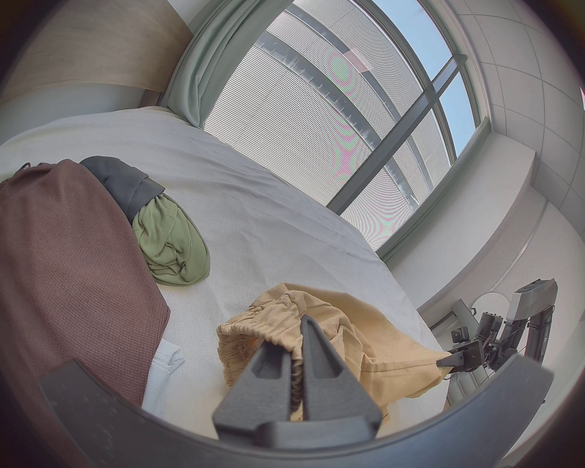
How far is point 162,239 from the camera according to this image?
0.548 ft

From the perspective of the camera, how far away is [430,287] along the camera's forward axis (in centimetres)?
142.3

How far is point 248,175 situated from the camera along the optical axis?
65.4 cm

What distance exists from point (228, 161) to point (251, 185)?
0.654ft

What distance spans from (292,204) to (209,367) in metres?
0.70

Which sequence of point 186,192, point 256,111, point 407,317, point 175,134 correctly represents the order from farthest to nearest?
1. point 256,111
2. point 407,317
3. point 175,134
4. point 186,192

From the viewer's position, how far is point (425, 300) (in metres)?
1.43

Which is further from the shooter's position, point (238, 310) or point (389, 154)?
point (389, 154)

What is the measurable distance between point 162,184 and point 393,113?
5.755ft

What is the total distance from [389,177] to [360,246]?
0.86 metres

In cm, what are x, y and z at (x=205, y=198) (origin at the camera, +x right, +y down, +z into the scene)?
(-19.9, -8.0, 33.6)

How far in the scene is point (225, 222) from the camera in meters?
0.33

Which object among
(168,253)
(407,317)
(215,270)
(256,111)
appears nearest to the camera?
(168,253)

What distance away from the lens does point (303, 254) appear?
0.45 m

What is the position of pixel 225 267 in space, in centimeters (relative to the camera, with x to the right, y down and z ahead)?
(-10.9, 5.4, 24.7)

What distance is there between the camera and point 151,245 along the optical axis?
155mm

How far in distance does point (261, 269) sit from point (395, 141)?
1574mm

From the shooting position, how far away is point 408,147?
48.28 inches

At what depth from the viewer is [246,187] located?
21.09 inches

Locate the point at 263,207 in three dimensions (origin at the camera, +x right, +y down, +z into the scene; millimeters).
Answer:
(-92, -86, 510)

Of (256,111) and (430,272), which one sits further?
(430,272)

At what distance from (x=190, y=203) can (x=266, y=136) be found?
3.117 ft

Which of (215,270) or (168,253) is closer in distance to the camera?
(168,253)
